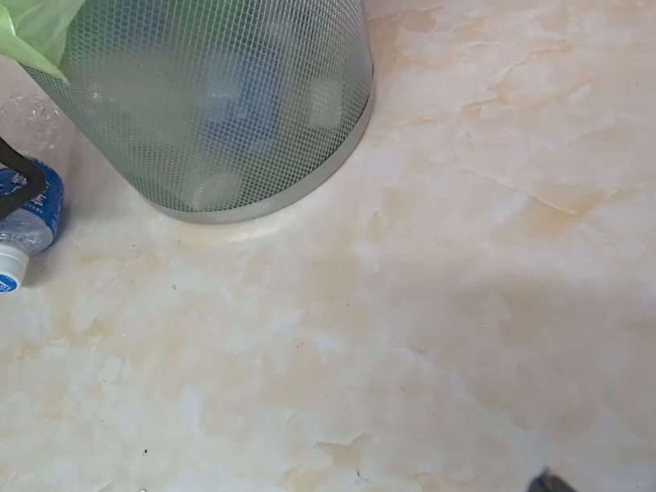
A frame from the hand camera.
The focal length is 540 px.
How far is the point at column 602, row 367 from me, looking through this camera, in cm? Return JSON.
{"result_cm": 28.4}

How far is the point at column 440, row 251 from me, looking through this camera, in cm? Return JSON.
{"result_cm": 33.2}

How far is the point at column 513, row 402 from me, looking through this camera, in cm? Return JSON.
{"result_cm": 28.4}

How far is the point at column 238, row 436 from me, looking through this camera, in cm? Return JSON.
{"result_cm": 30.2}

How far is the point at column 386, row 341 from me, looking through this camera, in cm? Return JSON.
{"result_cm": 31.2}

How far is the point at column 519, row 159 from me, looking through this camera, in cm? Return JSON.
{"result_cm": 35.1}

